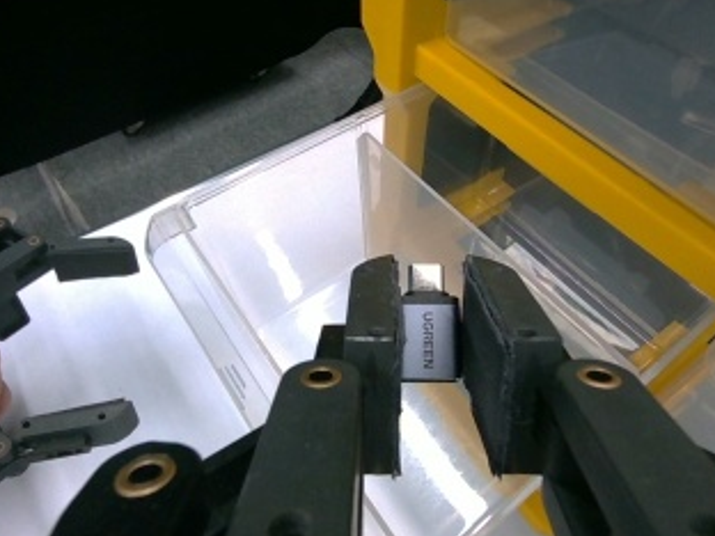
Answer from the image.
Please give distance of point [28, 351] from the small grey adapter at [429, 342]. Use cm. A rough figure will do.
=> 34
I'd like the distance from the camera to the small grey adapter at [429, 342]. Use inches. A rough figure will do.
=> 4
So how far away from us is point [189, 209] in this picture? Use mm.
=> 150
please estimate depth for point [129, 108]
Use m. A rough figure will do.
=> 1.23
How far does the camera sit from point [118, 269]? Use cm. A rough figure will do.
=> 28
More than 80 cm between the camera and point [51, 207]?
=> Yes
